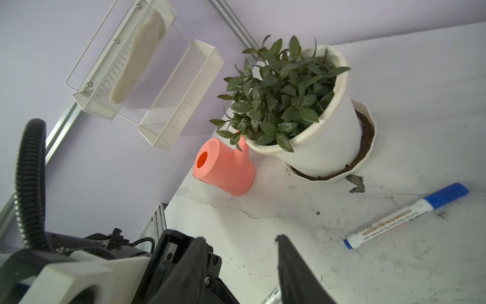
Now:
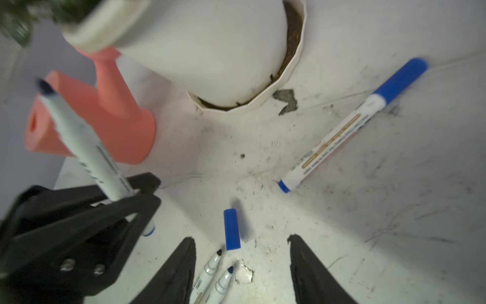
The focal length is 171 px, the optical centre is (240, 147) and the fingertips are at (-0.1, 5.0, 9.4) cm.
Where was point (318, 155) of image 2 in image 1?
[376, 230]
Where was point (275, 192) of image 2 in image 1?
[340, 246]
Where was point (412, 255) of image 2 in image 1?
out of view
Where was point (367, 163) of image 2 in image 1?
[417, 246]
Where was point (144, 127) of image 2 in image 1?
[249, 174]
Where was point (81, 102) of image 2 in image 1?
[226, 157]
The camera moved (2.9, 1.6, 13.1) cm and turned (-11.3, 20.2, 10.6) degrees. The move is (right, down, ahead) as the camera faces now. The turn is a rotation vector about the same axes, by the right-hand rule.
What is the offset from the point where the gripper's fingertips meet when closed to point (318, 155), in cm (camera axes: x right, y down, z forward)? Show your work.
In image 1: (376, 230)
Lens distortion: small
Corrected for the turn = (376, 230) rotated by (11.3, -20.2, -10.6) degrees = (299, 166)
Parallax in x = 299 - 318 = -19 px
Pixels from centre = 299 - 240 = 59 px
Depth = (focal length × move right - pixels from centre × move ahead) / parallax = (171 × 2.9 - 59 × 13.1) / (-19) = (495.9 - 772.9) / (-19) = -277 / (-19) = 14.6 cm
Right of the camera = (x - centre x) × depth / focal length = (318 - 240) × 14.6 / 171 = 6.7 cm
Down from the camera = (y - centre y) × depth / focal length = (155 - 147) × 14.6 / 171 = 0.7 cm
Offset = (right, down, depth) - fingertips = (6.7, 0.7, 14.6) - (-0.1, 5.0, 9.4) = (6.8, -4.3, 5.2) cm
Between the fingers? no
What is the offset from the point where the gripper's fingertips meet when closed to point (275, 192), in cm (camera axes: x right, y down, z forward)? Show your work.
In image 1: (340, 246)
Lens distortion: small
Corrected for the turn = (340, 246) rotated by (11.3, -20.2, -10.6) degrees = (276, 185)
Parallax in y = 185 - 192 = -7 px, too small to triangulate
Estimated depth ≈ 16.8 cm
Right of the camera ≈ 3.5 cm
Down from the camera ≈ 4.2 cm
Offset = (right, down, depth) - fingertips = (3.5, 4.2, 16.8) - (-0.1, 5.0, 9.4) = (3.6, -0.8, 7.4) cm
Between the fingers? no
